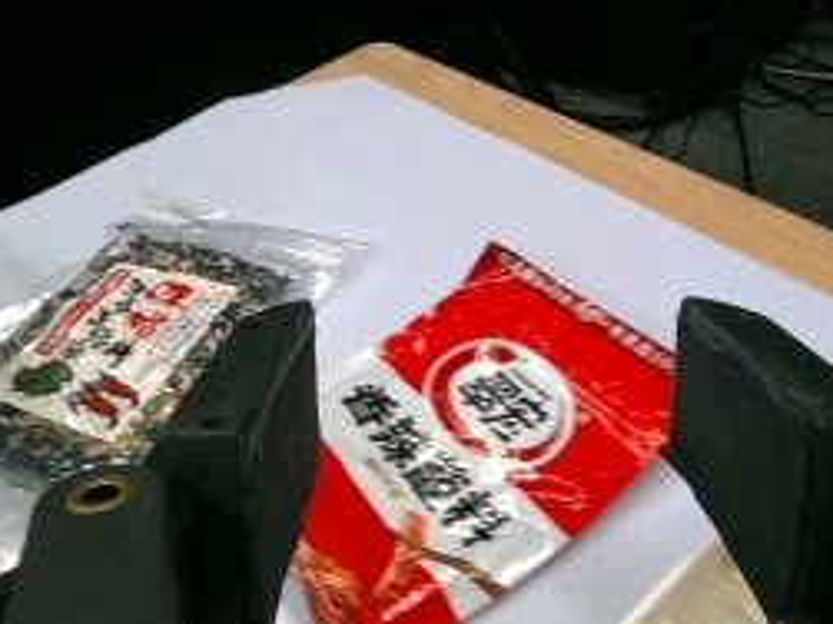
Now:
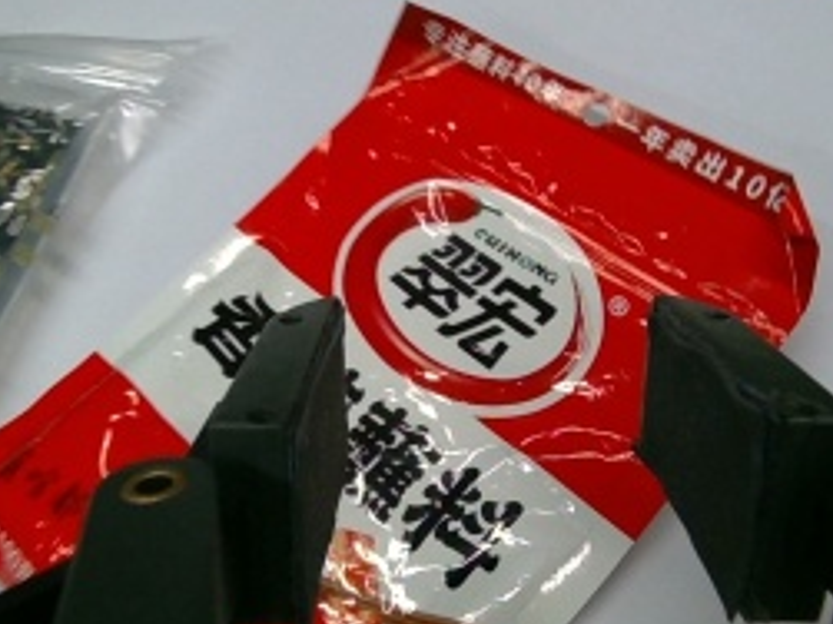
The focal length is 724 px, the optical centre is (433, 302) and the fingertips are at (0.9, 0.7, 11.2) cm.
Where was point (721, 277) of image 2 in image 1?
[642, 408]
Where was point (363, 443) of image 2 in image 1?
[428, 471]
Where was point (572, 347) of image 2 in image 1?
[554, 436]
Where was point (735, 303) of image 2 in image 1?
[647, 423]
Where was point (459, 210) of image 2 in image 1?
[503, 357]
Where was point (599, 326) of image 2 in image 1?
[571, 427]
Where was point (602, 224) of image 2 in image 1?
[581, 373]
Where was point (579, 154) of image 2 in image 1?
[574, 335]
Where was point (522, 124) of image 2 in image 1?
[546, 315]
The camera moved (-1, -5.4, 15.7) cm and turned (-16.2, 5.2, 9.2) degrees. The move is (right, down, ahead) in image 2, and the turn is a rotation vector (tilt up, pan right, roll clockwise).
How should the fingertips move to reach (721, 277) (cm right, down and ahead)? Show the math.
In image 1: (642, 408)
Lens distortion: small
With the camera's turn undone = (642, 408) rotated by (16.2, -5.2, -9.2) degrees = (571, 173)
Parallax in x = 571 - 721 = -150 px
Pixels from centre = 571 - 433 = 138 px
Depth = (focal length * move right - pixels from centre * move ahead) / parallax = (724 * (-1) - 138 * 15.7) / (-150) = (-724 - 2166.6) / (-150) = -2890.6 / (-150) = 19.3 cm
Right of the camera = (x - centre x) * depth / focal length = (721 - 433) * 19.3 / 724 = 7.7 cm
Down from the camera = (y - centre y) * depth / focal length = (277 - 302) * 19.3 / 724 = -0.7 cm
Offset = (right, down, depth) - fingertips = (7.7, -0.7, 19.3) - (0.9, 0.7, 11.2) = (6.8, -1.4, 8.1) cm
Between the fingers? no
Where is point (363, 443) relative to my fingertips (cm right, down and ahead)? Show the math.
In image 1: (428, 471)
Lens distortion: small
With the camera's turn undone = (428, 471) rotated by (16.2, -5.2, -9.2) degrees = (373, 268)
Parallax in y = 268 - 443 = -175 px
Pixels from centre = 268 - 302 = -34 px
Depth = (focal length * move down - pixels from centre * move ahead) / parallax = (724 * (-5.4) - (-34) * 15.7) / (-175) = (-3909.6 - (-533.8)) / (-175) = -3375.8 / (-175) = 19.3 cm
Right of the camera = (x - centre x) * depth / focal length = (363 - 433) * 19.3 / 724 = -1.9 cm
Down from the camera = (y - centre y) * depth / focal length = (443 - 302) * 19.3 / 724 = 3.8 cm
Offset = (right, down, depth) - fingertips = (-1.9, 3.8, 19.3) - (0.9, 0.7, 11.2) = (-2.8, 3.1, 8.1) cm
Between the fingers? no
